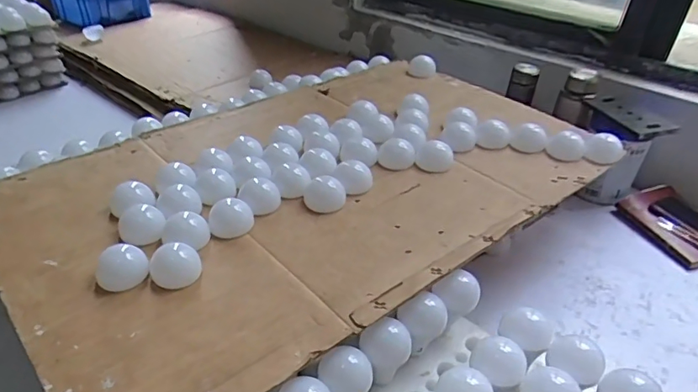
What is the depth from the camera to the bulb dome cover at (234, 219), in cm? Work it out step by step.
Opposite edges: (208, 219), (254, 219)
True size across the line of sight ~ 6.8 cm
Apparent size = 254 - 208 = 46 px
Focal length ~ 510 px
Distance from the camera = focal length * true size / apparent size = 510 * 6.8 / 46 = 75.4 cm
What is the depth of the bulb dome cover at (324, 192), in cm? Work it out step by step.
Opposite edges: (303, 195), (346, 195)
True size across the line of sight ~ 6.8 cm
Apparent size = 346 - 303 = 43 px
Distance from the camera = focal length * true size / apparent size = 510 * 6.8 / 43 = 80.7 cm
